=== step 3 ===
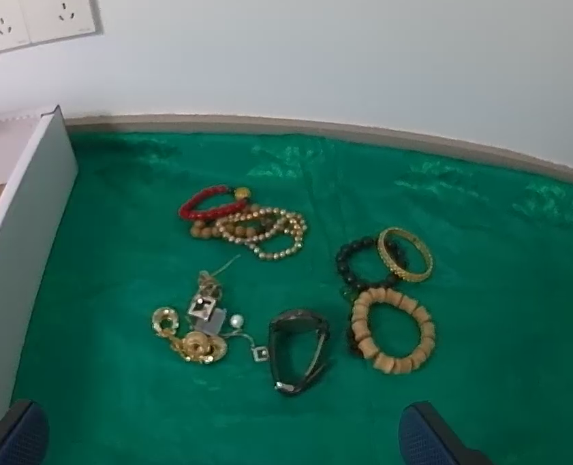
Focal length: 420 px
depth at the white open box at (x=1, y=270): 11 inches
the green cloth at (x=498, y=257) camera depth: 18 inches
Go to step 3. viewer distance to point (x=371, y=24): 17 inches
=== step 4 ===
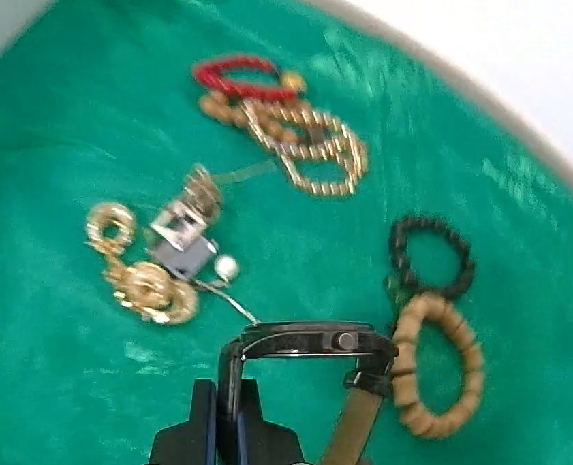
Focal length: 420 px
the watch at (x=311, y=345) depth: 4 inches
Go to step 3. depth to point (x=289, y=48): 17 inches
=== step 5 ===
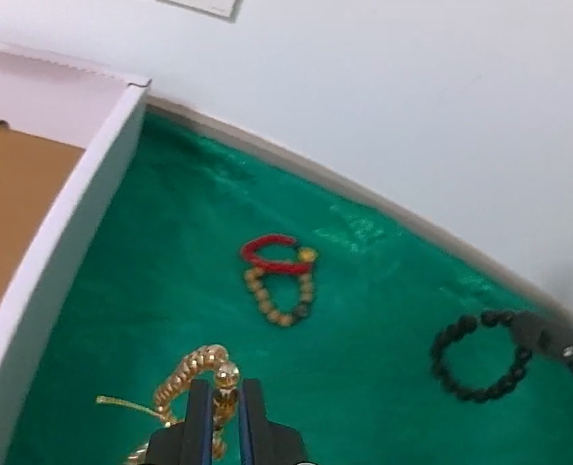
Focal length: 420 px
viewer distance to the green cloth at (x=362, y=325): 17 inches
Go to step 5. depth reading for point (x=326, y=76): 16 inches
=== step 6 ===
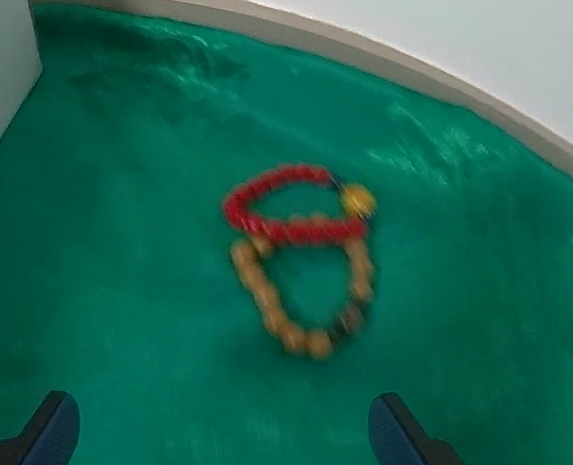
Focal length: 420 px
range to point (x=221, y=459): 6 inches
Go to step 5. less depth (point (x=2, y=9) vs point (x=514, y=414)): point (x=2, y=9)
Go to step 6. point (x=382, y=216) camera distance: 9 inches
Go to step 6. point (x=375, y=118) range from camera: 10 inches
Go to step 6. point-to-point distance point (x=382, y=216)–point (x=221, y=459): 6 inches
